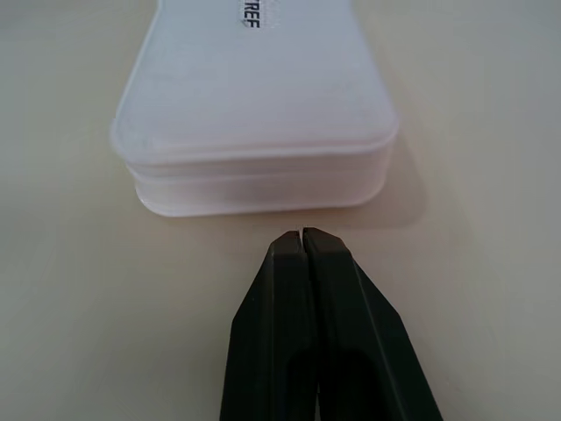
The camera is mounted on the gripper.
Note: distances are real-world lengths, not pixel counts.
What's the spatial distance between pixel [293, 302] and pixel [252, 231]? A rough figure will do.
0.05 m

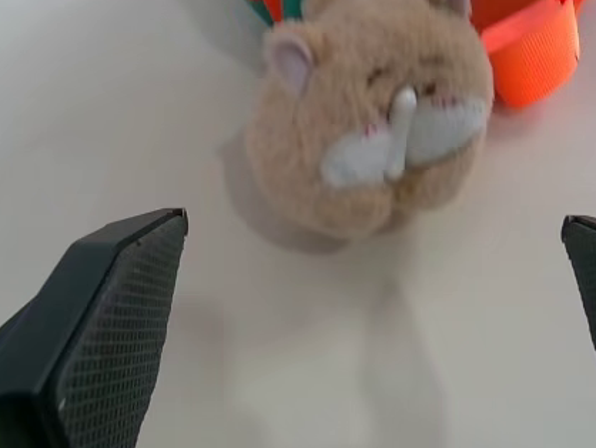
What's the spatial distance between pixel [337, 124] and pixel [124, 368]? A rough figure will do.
0.08 m

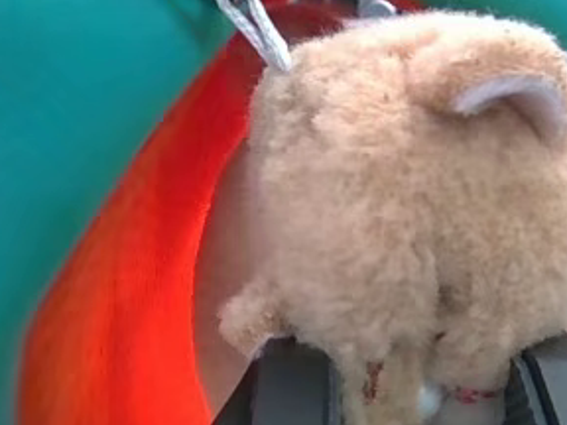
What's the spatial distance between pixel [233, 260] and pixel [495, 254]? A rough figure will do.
0.03 m

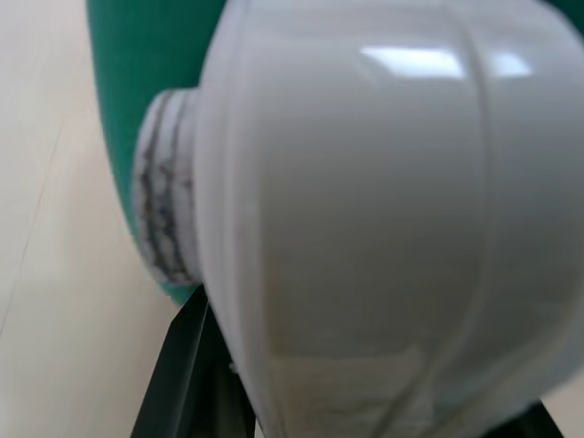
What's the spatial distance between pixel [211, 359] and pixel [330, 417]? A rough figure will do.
0.02 m

